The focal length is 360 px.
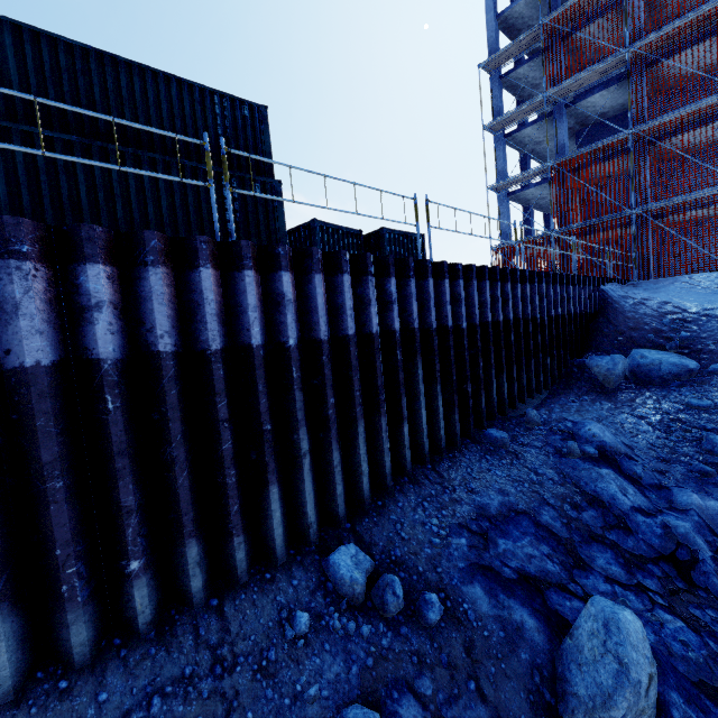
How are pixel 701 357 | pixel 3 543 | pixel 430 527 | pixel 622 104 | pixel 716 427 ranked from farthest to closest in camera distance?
pixel 622 104, pixel 701 357, pixel 716 427, pixel 430 527, pixel 3 543

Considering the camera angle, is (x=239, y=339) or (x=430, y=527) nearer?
(x=239, y=339)

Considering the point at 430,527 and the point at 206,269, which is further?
the point at 430,527

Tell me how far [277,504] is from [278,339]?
81.8 inches

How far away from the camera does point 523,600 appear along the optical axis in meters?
4.46

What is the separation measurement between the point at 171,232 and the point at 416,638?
7.83m

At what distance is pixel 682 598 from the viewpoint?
486cm

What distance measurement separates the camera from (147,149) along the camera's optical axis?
26.6ft

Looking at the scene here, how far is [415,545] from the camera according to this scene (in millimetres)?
5062

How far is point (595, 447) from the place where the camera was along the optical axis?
721cm

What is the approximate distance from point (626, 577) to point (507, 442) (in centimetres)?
264

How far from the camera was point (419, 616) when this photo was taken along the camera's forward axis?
14.1 feet

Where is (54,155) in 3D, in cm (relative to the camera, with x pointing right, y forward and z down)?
(-296, 349, -198)

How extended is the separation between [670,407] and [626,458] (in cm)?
266

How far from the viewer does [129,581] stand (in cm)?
348

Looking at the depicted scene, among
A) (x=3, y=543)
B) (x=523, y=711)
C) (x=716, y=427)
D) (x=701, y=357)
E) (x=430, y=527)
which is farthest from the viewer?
(x=701, y=357)

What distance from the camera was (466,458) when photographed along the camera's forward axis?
6.81 metres

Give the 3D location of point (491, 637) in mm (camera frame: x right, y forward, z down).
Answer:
(1548, 4180, 3246)

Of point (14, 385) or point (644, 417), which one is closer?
point (14, 385)

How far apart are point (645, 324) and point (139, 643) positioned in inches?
587

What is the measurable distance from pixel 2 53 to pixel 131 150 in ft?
9.69

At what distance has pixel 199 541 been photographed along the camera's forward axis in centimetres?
392

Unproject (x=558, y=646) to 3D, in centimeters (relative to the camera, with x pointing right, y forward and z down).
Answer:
(231, 416, 333)
